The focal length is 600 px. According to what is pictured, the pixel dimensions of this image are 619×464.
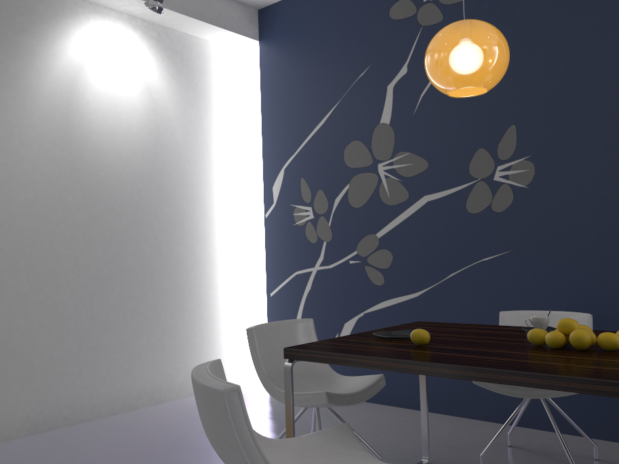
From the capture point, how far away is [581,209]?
148 inches

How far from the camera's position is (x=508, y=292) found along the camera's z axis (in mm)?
4056

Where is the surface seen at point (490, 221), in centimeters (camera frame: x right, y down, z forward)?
(124, -7, 415)

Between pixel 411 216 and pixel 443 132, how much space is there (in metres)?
0.66

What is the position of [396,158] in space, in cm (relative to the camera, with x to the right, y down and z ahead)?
(67, -56, 463)

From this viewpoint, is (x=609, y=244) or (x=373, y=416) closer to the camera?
(x=609, y=244)

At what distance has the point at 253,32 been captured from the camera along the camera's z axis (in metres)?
5.56

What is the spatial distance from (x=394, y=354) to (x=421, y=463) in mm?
1329

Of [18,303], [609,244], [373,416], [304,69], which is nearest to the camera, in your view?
[609,244]

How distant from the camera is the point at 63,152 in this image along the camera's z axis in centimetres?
439

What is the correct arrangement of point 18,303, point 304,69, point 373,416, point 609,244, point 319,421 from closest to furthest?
point 319,421, point 609,244, point 18,303, point 373,416, point 304,69

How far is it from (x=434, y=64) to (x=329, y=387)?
1753 mm

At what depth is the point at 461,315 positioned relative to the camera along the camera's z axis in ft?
14.0

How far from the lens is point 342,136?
497cm

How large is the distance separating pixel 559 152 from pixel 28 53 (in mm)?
3685

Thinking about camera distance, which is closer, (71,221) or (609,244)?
(609,244)

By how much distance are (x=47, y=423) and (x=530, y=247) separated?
3.52m

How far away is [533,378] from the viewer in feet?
6.14

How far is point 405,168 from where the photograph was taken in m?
4.58

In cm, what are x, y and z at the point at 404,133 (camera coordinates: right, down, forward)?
(72, -75, 459)

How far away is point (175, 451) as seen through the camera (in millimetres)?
3676

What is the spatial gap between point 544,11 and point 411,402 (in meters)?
2.88

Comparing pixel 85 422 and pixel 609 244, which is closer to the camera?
pixel 609 244
